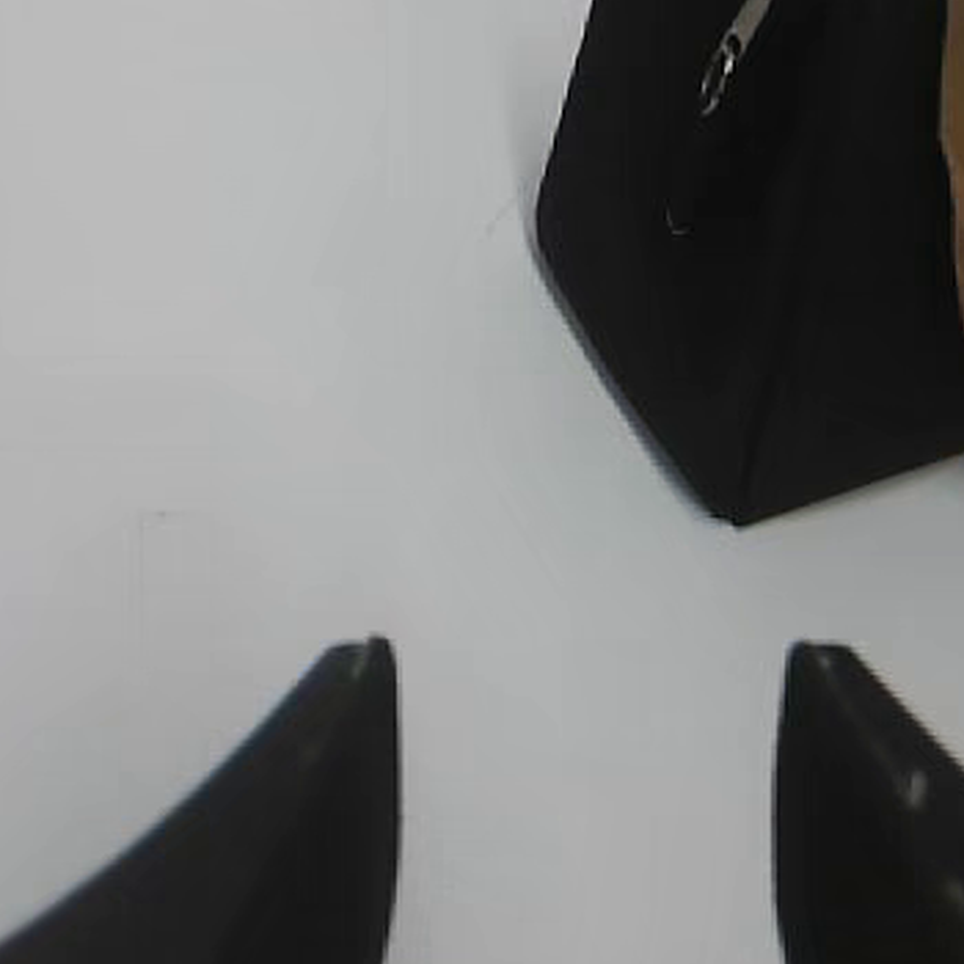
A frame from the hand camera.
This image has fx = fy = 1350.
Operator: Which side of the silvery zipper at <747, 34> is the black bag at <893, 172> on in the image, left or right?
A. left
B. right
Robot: B. right
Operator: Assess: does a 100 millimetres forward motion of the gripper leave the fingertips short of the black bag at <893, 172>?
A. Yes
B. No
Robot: A. Yes
